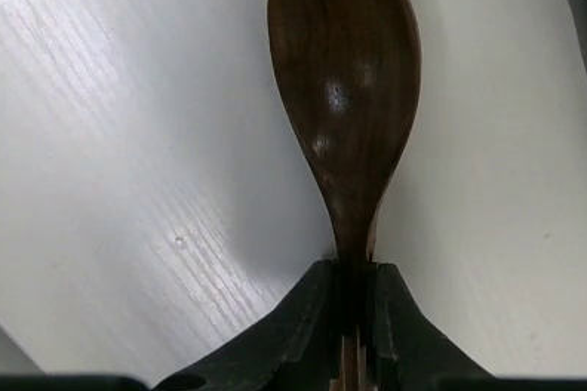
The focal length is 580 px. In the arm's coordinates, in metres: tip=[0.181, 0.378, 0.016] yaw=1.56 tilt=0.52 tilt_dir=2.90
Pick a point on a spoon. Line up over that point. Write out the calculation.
Spoon: pixel (343, 24)
Spot straight below the gripper: (355, 276)
Error right in the picture ≈ -0.003 m
Error up in the picture ≈ 0.063 m
Picture right, in the arm's axes = (cos(yaw), sin(yaw)) = (cos(1.56), sin(1.56)) = (0.011, 1.000)
Picture up, in the arm's axes = (-sin(yaw), cos(yaw)) = (-1.000, 0.011)
Move = error right · picture right + error up · picture up = -0.003 · (0.011, 1.000) + 0.063 · (-1.000, 0.011) = (-0.063, -0.002) m
New position = tip + move = (0.181, 0.378) + (-0.063, -0.002) = (0.118, 0.376) m
Length of the move = √((-0.063)² + (-0.002)²) = 0.063 m
Lined up to begin with (within 0.02 m)? 0.063 ≥ 0.02, so no
